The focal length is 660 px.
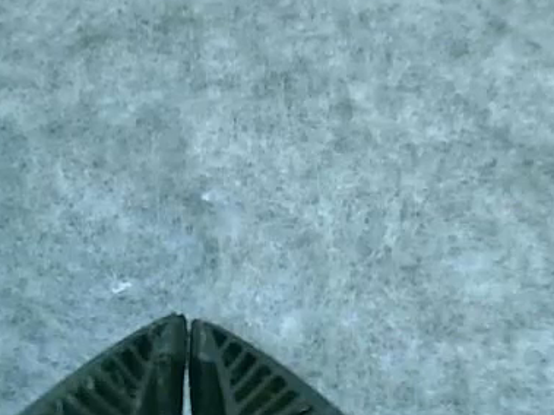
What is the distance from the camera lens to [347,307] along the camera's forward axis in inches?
5.87

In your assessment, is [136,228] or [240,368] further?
[136,228]

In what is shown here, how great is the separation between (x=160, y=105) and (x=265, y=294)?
5.4 centimetres

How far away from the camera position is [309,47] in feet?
0.55

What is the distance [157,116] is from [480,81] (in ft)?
0.26

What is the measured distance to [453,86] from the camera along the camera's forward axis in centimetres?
16.5

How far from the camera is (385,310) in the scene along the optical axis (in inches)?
5.87

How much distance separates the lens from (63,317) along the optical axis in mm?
148

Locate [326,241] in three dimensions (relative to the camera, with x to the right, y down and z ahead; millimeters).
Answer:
(11, 8, 153)

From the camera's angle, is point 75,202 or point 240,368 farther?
point 75,202

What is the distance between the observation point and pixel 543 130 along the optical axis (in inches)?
6.34

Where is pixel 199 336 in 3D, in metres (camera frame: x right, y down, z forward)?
(-0.014, 0.024, 0.121)

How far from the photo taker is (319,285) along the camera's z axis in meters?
0.15

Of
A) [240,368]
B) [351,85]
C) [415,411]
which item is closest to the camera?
[240,368]

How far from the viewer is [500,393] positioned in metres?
0.14

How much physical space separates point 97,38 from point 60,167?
3.6 cm

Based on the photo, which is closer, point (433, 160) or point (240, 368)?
point (240, 368)

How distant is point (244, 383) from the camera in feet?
0.35

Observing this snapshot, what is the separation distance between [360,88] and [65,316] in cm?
9.0

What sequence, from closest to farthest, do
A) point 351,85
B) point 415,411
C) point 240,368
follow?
point 240,368, point 415,411, point 351,85

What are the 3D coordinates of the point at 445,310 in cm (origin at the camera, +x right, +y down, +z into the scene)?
(3.7, 2.3, 14.9)

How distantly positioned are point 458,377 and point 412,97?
67 mm

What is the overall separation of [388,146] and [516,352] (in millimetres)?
54
